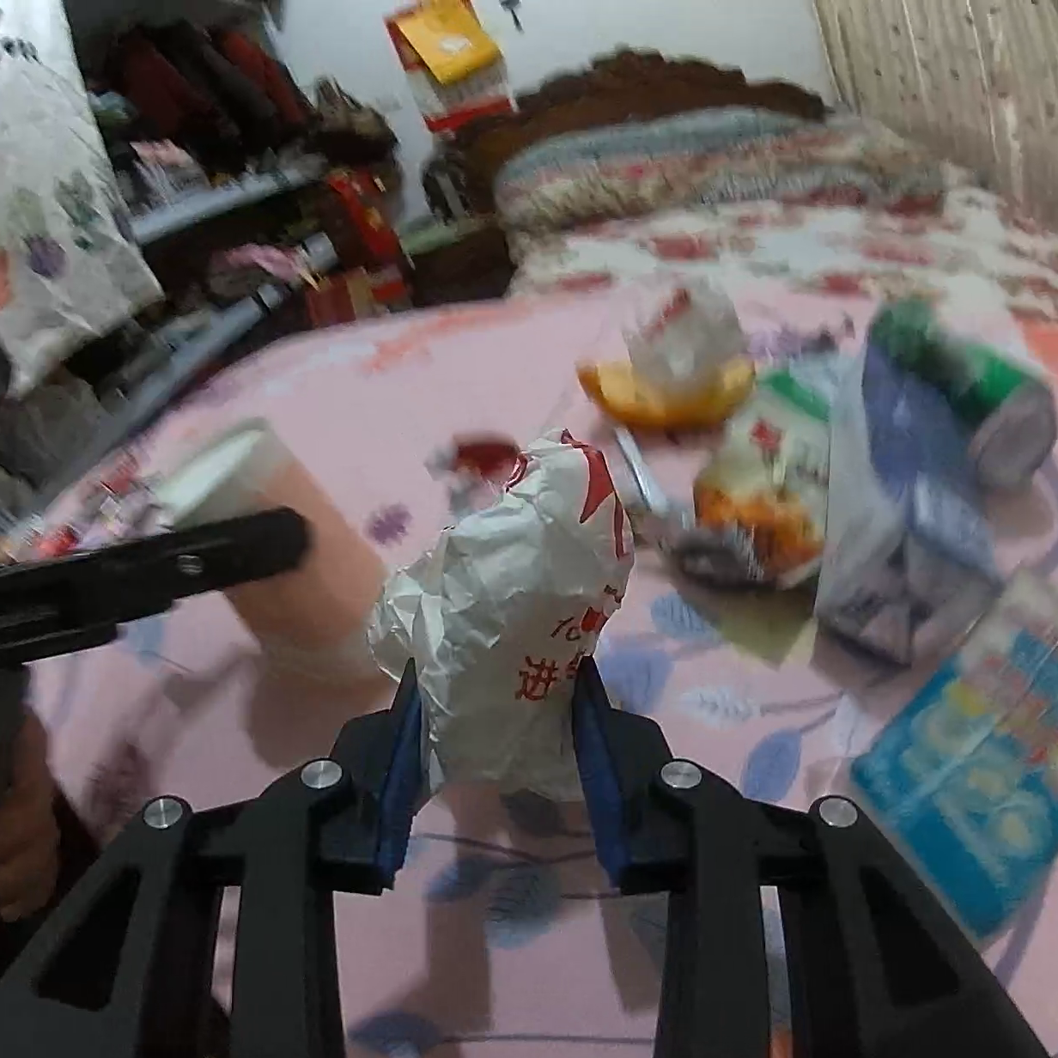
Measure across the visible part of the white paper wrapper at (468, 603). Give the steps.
True size: about 4.8 cm
Endpoints: (385, 585), (598, 633)
Apparent size = sqrt((598 - 385)^2 + (633 - 585)^2) = 218 px
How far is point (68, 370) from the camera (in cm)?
77.6
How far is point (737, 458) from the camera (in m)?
0.200
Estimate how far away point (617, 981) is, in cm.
9.6
